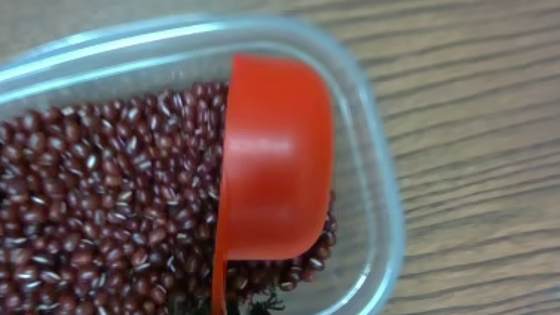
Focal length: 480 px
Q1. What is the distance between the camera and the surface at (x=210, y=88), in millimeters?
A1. 191 mm

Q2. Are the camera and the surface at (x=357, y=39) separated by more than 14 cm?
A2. yep

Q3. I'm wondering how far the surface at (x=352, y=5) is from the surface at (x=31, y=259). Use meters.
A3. 0.182 m

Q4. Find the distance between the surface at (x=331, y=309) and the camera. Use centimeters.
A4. 16.5 cm

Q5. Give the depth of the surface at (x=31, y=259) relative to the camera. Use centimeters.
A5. 16.8 cm

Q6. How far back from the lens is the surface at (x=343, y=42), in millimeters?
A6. 238 mm

